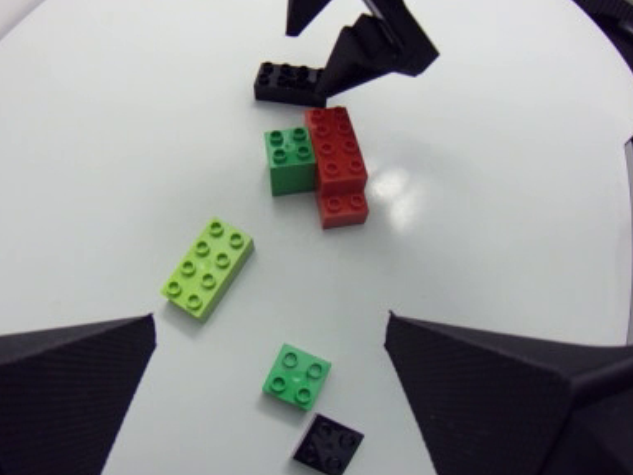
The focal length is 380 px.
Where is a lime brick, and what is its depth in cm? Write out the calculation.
Position in the image: (206, 268)
Edge pixels: (180, 308), (237, 229)
Size in the image = sqrt((237 - 180)**2 + (308 - 229)**2) = 97 px
Real size ~ 6.2 cm
Distance from the camera = focal length * real size / size in the image = 380 * 6.2 / 97 = 24.3 cm
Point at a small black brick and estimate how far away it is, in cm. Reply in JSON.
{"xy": [327, 444], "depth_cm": 18.8}
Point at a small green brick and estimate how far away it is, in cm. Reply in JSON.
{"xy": [297, 373], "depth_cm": 20.7}
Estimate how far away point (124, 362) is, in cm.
8.8
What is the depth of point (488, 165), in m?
0.281
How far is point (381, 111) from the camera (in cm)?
30.8
